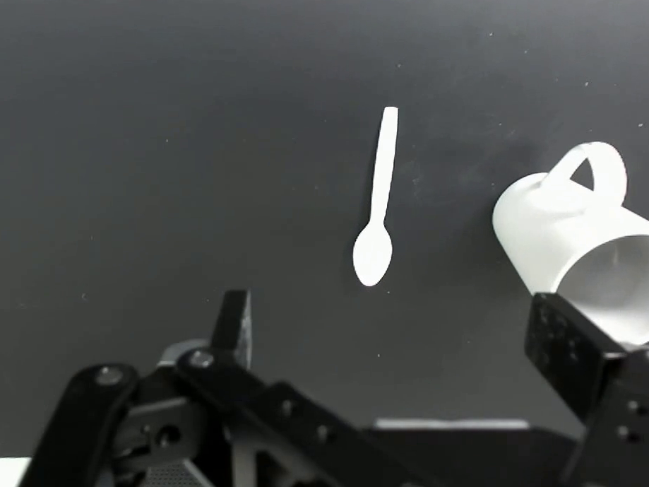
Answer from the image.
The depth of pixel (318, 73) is 14.9 inches.
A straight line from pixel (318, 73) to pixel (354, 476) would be 13.5 inches long.
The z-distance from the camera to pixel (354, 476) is 2.9 inches.
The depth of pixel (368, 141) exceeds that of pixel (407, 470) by 12.9 inches.
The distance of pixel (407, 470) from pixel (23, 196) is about 16.9 inches.
